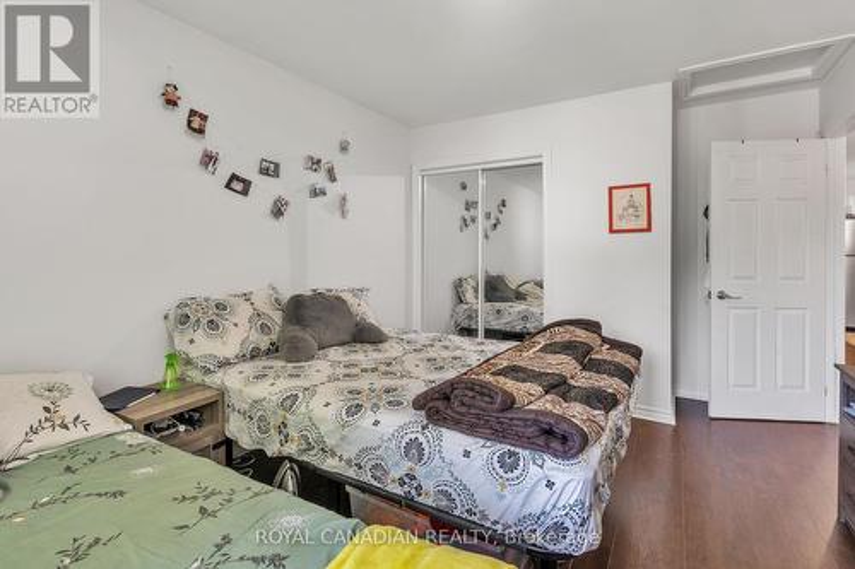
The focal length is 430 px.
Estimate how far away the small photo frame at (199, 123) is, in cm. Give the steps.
Edges: (199, 110), (194, 134)
True size ≈ 13.3 cm
Apparent size = √((199 - 194)² + (134 - 110)²) = 25 px
Depth = focal length · true size / apparent size = 430 · 13.3 / 25 = 228.8 cm
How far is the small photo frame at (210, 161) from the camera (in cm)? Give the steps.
Edges: (213, 150), (206, 172)
True size ≈ 13.1 cm
Apparent size = √((213 - 206)² + (172 - 150)²) = 23 px
Depth = focal length · true size / apparent size = 430 · 13.1 / 23 = 244.9 cm
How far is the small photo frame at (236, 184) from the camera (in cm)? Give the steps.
Edges: (227, 179), (250, 190)
True size ≈ 15.8 cm
Apparent size = √((250 - 227)² + (190 - 179)²) = 25 px
Depth = focal length · true size / apparent size = 430 · 15.8 / 25 = 271.8 cm
